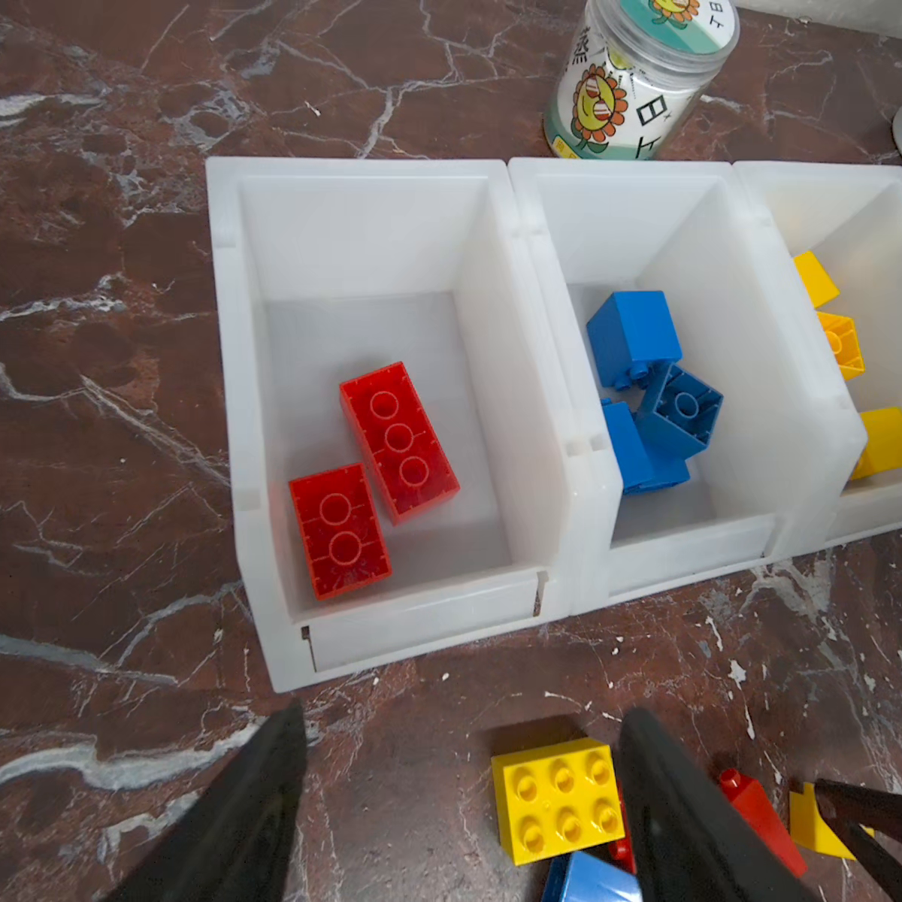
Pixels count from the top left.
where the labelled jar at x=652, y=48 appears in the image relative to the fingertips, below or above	above
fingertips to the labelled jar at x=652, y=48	31 centimetres
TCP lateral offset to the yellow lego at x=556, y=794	4 centimetres right
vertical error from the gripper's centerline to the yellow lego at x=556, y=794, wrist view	12 centimetres down
